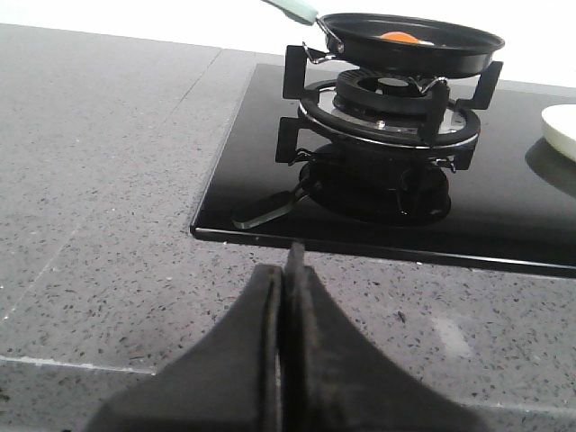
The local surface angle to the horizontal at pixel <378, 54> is 72 deg.
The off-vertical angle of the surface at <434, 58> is 13 deg.
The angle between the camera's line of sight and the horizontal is 32 deg.
